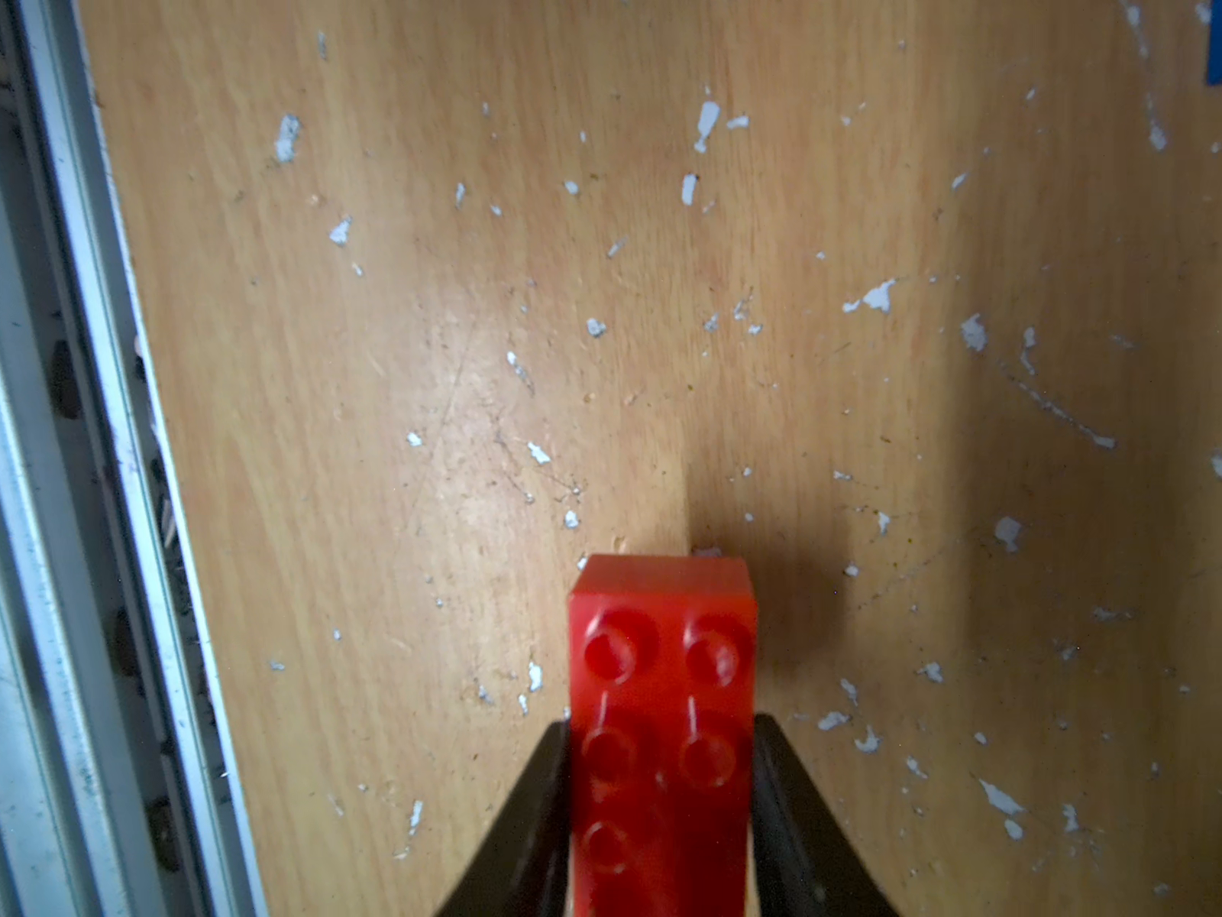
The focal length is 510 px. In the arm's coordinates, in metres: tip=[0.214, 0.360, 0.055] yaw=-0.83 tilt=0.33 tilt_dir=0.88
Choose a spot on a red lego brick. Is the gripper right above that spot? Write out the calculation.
Red lego brick: pixel (662, 716)
Spot straight below the gripper: (650, 747)
Gap right in the picture ≈ 0.002 m
Gap up in the picture ≈ 0.014 m
Picture right, in the arm's axes = (cos(yaw), sin(yaw)) = (cos(-0.83), sin(-0.83)) = (0.675, -0.738)
Picture up, in the arm's axes = (-sin(yaw), cos(yaw)) = (0.738, 0.675)
Move = gap right × picture right + gap up × picture up = 0.002 × (0.675, -0.738) + 0.014 × (0.738, 0.675) = (0.012, 0.008) m
Goal = tip + move = (0.214, 0.360) + (0.012, 0.008) = (0.226, 0.368) m
Length of the move = √(0.012² + 0.008²) = 0.014 m
Lined up (within 0.02 m)? 0.014 < 0.02, so yes
